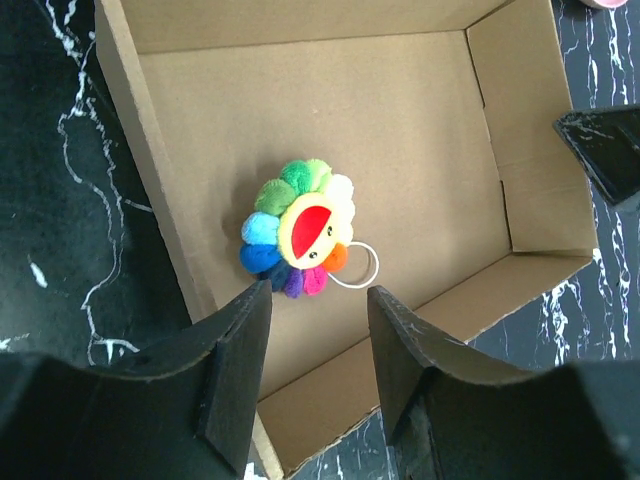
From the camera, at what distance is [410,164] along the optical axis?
261 mm

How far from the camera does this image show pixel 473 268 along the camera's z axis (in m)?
0.293

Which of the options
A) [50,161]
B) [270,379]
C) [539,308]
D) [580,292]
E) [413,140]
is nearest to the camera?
[50,161]

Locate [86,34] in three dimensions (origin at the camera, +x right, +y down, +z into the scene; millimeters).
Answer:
(-101, -90, 165)

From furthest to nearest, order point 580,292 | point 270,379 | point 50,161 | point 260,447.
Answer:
point 580,292, point 270,379, point 50,161, point 260,447

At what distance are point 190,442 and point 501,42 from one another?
1.024 ft

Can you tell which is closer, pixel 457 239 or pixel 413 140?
pixel 413 140

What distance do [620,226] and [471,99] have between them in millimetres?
274

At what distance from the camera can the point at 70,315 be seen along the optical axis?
161mm

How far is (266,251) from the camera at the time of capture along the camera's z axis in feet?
0.600

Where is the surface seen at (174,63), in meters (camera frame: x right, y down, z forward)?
(-0.069, -0.085, 0.182)

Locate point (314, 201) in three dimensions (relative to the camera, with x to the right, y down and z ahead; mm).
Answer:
(-3, -20, 186)

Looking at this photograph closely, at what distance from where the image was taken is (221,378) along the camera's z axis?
0.079m

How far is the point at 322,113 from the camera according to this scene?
22.5 centimetres

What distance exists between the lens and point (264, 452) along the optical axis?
5.35 inches

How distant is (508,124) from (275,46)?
18.5cm

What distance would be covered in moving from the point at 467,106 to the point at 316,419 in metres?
0.244

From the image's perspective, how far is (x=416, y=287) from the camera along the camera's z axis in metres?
0.262

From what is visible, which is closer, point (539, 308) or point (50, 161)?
point (50, 161)

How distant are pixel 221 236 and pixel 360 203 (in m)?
0.088

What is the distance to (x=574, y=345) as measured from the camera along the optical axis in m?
0.376

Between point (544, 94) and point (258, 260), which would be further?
point (544, 94)

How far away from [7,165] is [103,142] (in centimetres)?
3.6
